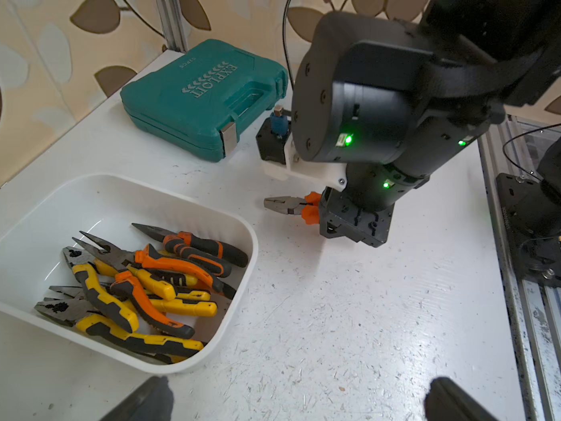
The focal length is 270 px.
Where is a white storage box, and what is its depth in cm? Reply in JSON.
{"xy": [97, 204], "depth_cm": 34.8}
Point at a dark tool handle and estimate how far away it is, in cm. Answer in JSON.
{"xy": [174, 245], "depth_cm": 30.9}
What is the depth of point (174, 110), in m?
0.41
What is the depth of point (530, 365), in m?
0.30
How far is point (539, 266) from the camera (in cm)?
35.9
